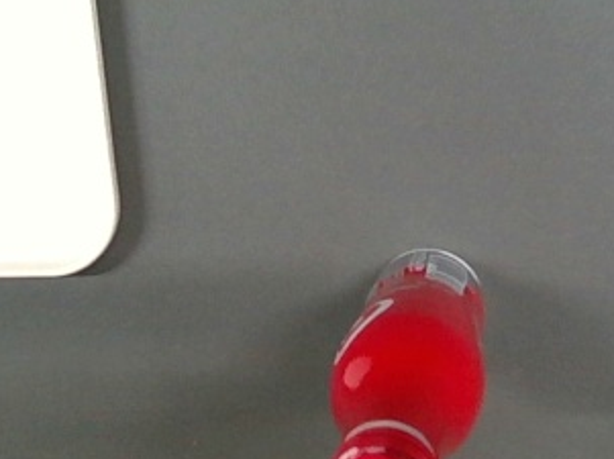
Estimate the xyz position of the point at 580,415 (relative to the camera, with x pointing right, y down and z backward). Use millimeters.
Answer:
(131, 89, -358)

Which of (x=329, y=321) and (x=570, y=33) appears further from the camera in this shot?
(x=329, y=321)

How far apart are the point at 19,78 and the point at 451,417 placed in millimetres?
256

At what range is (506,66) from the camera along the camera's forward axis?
337 millimetres

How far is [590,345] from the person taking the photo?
0.35 m

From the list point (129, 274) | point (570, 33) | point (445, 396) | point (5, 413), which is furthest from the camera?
point (5, 413)

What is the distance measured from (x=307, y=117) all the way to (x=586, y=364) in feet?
0.56

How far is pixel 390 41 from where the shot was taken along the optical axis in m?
0.34

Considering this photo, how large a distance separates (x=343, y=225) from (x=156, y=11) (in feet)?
0.41

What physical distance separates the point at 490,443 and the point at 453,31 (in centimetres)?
19.3

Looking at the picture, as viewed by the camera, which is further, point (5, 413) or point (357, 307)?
point (5, 413)

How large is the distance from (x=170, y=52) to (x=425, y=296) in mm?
165

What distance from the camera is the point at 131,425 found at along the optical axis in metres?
0.40

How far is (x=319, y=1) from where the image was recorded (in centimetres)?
34.8

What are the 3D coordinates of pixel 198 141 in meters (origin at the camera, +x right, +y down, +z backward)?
(-0.047, -0.039, -0.368)

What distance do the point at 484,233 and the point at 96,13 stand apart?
19.6cm

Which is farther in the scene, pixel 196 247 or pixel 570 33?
pixel 196 247

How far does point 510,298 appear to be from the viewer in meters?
0.35

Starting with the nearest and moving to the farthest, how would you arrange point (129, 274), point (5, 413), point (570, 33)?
point (570, 33) < point (129, 274) < point (5, 413)

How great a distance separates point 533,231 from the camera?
0.35 m

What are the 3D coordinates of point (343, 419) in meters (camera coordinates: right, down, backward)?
(0.011, 0.056, -0.231)

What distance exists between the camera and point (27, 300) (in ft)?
1.30

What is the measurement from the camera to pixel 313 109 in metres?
0.36
